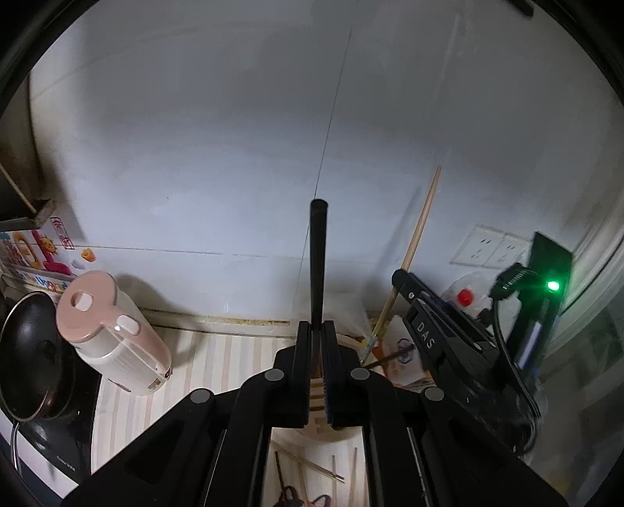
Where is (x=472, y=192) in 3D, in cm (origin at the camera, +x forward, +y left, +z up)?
(27.5, -22.3, 10.2)

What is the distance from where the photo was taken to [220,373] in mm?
420

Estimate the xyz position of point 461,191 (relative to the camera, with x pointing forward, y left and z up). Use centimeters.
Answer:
(27.4, -20.0, 10.1)

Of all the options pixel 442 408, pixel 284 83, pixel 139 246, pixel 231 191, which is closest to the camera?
pixel 442 408

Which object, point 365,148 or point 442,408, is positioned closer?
point 442,408

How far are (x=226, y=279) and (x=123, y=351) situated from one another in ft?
0.699

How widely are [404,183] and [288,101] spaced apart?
16.5 cm

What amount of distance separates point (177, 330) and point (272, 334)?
8.61 inches

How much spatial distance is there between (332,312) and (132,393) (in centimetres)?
44.9

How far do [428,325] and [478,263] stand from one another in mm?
366

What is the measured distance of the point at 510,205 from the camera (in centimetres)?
28.9

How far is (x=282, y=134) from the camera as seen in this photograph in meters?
0.216

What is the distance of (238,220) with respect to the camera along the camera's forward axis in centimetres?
29.2

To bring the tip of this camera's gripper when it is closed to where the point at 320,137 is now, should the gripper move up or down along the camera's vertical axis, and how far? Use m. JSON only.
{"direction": "up", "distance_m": 0.165}

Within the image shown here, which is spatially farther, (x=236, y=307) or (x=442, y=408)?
(x=236, y=307)

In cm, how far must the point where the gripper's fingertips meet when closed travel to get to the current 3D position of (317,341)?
0.8

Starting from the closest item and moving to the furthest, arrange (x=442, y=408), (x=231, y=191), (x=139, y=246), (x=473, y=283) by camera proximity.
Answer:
1. (x=442, y=408)
2. (x=231, y=191)
3. (x=139, y=246)
4. (x=473, y=283)

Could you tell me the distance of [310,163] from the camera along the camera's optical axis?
0.800 ft

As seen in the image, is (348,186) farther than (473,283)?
No

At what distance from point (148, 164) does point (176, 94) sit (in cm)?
9.2

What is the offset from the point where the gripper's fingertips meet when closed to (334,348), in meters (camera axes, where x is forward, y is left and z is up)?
(-0.034, -0.008, 0.000)

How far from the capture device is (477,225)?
320 millimetres

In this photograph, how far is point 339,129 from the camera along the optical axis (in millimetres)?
215

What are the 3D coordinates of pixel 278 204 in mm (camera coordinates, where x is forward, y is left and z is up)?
(280, 45, 73)

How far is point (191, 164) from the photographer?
0.226 metres

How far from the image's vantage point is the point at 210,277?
0.370 metres

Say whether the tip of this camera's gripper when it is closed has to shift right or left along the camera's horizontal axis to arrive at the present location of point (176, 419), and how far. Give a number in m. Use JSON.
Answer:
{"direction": "left", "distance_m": 0.041}
